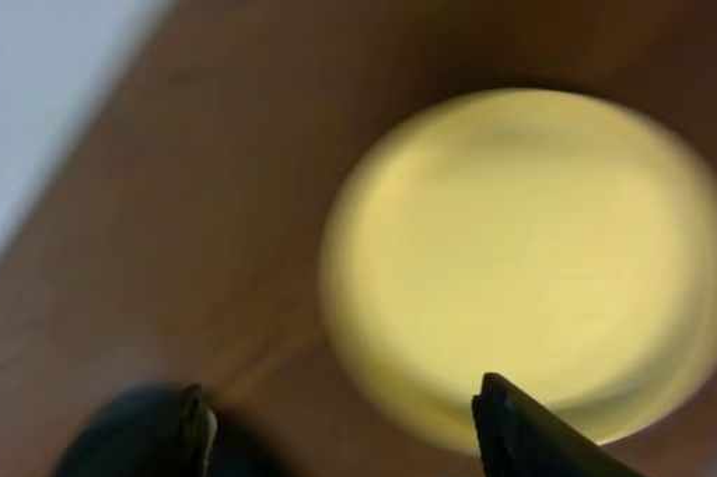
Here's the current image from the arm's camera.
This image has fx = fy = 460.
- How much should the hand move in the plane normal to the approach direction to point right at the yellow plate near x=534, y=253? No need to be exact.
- The gripper should go 11 centimeters right and 3 centimeters down.
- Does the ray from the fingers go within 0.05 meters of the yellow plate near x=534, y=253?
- No
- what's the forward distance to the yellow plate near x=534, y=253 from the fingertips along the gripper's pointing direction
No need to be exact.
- Roughly 15 centimeters ahead of the tips.
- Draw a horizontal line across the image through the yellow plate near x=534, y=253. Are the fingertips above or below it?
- The fingertips appear below the yellow plate near x=534, y=253 in the image.
